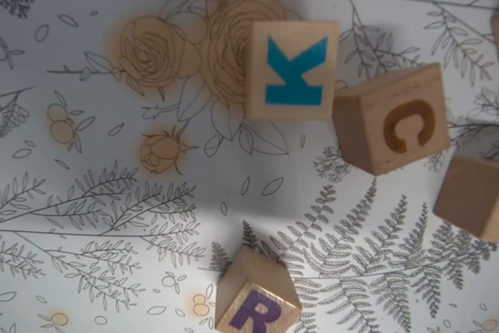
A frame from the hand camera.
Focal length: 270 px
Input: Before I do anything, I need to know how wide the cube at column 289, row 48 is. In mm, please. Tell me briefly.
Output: Probably around 31 mm.
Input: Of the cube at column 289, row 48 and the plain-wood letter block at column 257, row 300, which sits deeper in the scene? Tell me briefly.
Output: Looks like the plain-wood letter block.
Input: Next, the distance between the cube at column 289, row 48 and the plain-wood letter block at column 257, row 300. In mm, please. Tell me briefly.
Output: The distance is about 93 mm.
